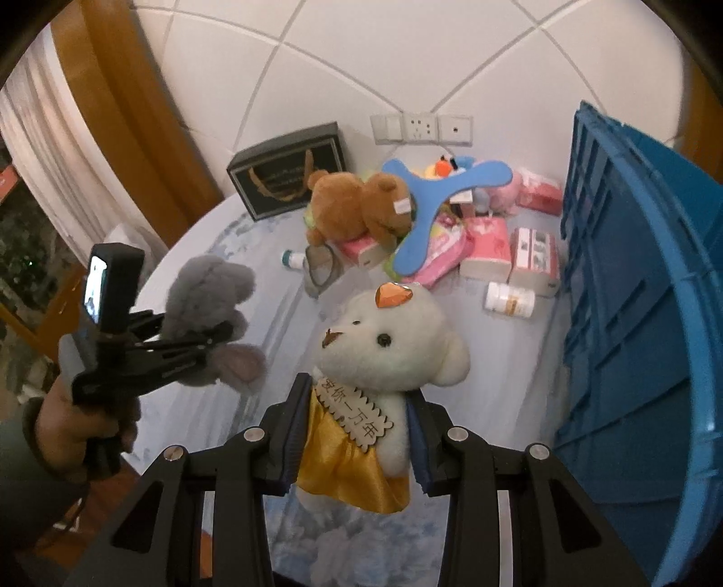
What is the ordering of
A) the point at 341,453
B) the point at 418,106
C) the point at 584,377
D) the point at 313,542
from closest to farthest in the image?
the point at 341,453, the point at 584,377, the point at 313,542, the point at 418,106

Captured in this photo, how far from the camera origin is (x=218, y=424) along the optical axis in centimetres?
36.6

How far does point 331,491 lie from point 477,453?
0.220ft

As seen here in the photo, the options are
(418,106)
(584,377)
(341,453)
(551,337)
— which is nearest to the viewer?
(341,453)

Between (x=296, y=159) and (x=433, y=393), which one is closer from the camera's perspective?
(x=433, y=393)

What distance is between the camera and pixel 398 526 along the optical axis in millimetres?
266

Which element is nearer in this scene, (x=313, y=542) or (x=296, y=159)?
(x=313, y=542)

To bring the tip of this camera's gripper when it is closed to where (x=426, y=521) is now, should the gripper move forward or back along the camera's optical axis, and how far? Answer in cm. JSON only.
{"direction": "forward", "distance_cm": 13.6}

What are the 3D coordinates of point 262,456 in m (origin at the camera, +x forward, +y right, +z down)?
(0.073, -0.030, 0.047)

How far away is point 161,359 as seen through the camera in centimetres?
18.5

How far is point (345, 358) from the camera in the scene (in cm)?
10.3

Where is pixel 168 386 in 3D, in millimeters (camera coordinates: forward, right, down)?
(409, -350, 152)

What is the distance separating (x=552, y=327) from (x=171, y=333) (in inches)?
20.55

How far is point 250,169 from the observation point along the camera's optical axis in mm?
534

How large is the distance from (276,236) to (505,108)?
591mm

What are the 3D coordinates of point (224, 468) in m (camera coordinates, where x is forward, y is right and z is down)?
(0.061, -0.038, 0.046)

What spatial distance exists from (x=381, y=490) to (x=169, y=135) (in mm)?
1088

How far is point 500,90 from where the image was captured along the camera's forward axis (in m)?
0.406

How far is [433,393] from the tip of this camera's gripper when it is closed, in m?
0.268

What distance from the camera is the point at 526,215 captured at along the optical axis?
51.1cm

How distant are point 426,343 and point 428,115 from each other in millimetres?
619

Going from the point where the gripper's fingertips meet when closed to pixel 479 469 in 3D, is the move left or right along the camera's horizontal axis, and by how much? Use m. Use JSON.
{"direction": "right", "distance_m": 0.032}

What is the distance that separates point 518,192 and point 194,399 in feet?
2.400

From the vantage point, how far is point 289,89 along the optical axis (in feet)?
1.731

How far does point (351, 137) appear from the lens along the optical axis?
2.022 ft

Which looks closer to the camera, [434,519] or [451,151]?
[434,519]

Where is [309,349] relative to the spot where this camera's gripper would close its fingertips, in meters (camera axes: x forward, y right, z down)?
(0.296, -0.080, 0.035)
